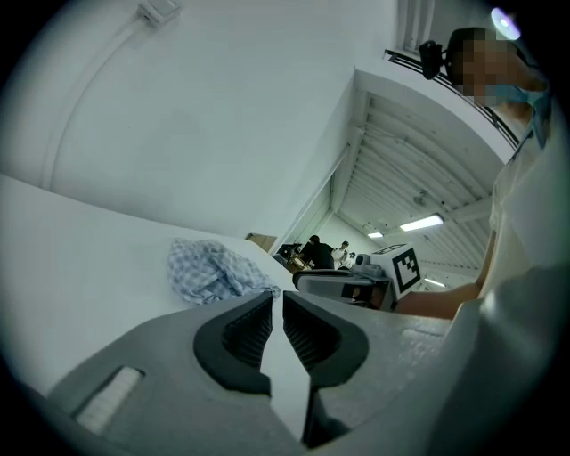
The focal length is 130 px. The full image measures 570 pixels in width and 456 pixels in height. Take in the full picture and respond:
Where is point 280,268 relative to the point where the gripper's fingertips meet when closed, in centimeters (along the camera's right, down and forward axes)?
(-2.3, 15.3, 52.4)

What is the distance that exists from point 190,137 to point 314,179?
1380 mm

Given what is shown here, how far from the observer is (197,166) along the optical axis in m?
0.433

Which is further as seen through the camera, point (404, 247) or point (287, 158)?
point (287, 158)

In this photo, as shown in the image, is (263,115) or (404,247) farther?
(263,115)

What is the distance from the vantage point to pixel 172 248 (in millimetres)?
274

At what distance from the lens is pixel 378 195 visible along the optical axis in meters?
2.589

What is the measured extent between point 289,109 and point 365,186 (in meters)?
2.779

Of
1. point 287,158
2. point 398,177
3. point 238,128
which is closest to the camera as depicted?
point 238,128

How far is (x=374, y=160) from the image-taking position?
1863 millimetres

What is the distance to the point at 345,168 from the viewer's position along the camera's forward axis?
2.391 metres

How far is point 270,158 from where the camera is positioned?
2.412 ft

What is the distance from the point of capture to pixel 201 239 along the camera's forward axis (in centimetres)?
42.6

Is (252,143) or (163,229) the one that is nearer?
(163,229)

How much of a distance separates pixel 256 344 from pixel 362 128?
6.631ft

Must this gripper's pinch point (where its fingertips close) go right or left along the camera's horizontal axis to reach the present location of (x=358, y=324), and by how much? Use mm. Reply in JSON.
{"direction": "right", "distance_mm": 29}

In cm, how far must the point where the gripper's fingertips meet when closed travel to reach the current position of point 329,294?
8.2

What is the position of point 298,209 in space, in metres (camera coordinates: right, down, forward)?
(0.200, -0.209, 1.703)

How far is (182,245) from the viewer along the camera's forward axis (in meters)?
0.295

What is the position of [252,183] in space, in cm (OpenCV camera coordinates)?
(-17.6, -24.8, 74.3)

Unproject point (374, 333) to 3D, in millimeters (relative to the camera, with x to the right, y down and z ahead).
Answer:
(40, 47, 43)

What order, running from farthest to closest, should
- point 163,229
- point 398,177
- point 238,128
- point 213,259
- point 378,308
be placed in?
1. point 398,177
2. point 238,128
3. point 163,229
4. point 213,259
5. point 378,308

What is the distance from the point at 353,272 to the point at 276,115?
28.95 inches

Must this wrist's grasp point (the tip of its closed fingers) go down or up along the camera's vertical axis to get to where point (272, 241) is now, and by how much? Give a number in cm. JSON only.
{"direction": "down", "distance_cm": 12.8}

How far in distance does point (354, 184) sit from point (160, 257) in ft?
11.568

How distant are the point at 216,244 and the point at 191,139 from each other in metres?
0.377

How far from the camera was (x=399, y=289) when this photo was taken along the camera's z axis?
0.434 ft
